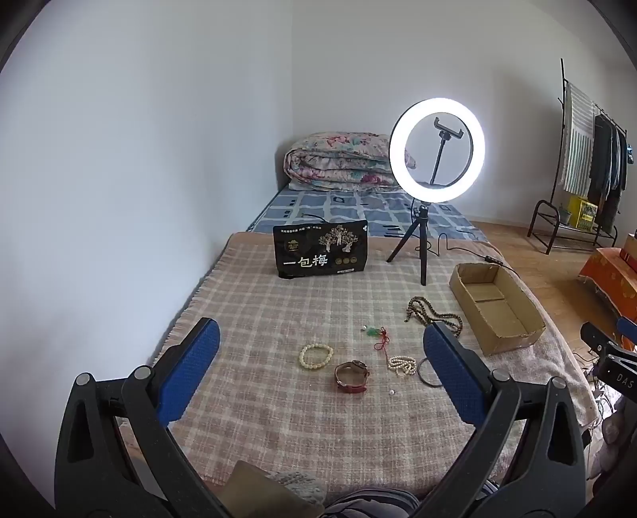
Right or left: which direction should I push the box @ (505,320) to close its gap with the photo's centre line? left
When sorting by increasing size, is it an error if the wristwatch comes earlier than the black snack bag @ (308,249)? no
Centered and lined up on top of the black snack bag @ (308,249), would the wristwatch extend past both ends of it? no
